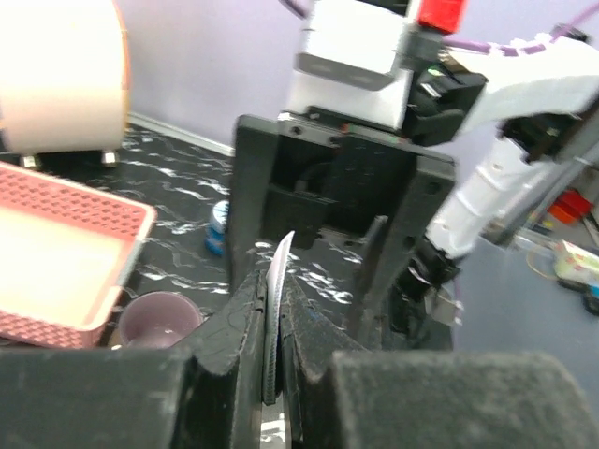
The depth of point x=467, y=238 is 0.613 m.
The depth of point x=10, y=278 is 0.513 m.
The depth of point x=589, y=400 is 0.720 m.
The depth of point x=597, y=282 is 0.941 m.
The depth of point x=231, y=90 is 0.833 m.
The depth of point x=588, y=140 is 0.472 m.
